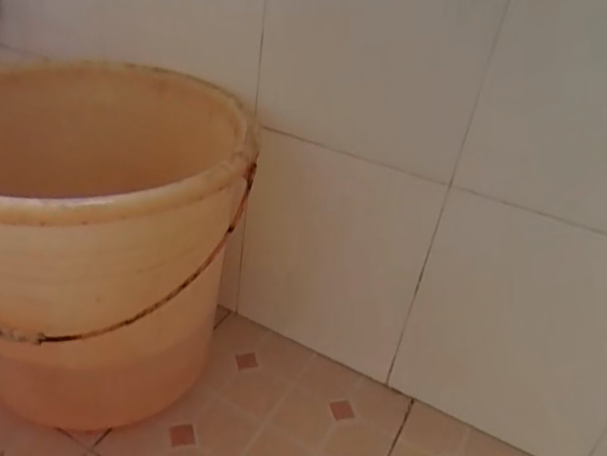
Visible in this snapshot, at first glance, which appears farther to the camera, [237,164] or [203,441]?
[203,441]

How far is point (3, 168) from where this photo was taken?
0.675 m

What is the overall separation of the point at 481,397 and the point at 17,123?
2.243ft

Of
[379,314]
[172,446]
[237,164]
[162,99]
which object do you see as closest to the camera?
[237,164]

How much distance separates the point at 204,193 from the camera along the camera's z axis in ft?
1.523

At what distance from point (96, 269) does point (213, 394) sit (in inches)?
11.96

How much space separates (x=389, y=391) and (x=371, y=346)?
0.095m

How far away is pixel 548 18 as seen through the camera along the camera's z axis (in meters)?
0.487

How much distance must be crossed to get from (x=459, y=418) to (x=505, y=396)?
0.070 meters

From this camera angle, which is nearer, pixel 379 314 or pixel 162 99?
pixel 162 99

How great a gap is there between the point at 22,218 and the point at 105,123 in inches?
13.13

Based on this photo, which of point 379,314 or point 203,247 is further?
point 379,314

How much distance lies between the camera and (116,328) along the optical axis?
19.23 inches

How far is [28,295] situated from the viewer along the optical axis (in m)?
0.468

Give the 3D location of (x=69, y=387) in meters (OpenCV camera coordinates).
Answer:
(-0.247, 0.168, 0.553)

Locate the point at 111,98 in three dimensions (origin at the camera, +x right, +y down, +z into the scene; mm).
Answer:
(-247, -164, 688)

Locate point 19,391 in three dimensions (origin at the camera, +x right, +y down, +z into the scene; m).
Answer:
(-0.314, 0.181, 0.574)

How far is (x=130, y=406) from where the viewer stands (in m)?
0.597

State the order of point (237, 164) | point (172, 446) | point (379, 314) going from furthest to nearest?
1. point (379, 314)
2. point (172, 446)
3. point (237, 164)

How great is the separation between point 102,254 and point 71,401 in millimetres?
225

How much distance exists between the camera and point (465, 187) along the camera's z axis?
603 mm

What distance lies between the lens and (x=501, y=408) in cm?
69.4

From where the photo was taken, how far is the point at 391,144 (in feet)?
2.138
